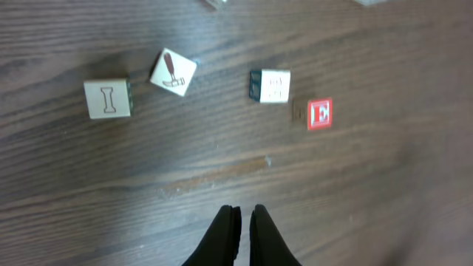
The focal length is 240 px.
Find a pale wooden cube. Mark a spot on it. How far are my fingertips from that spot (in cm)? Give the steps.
Where the fingertips would meet: pixel (235, 218), depth ≈ 9.5 cm
Pale wooden cube: pixel (107, 91), depth ≈ 18.7 cm
Ahead = object depth - fingertip depth = 18.7 - 9.5 = 9.2 cm
Right of the fingertips ≈ -10.1 cm
Down from the fingertips ≈ -6.6 cm
Total distance = √(ahead² + right² + down²) = √(9.2² + (-10.1)² + (-6.6)²) = 15.2 cm
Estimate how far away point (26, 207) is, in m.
0.217
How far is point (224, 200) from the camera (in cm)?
27.9
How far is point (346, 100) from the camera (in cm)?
29.6
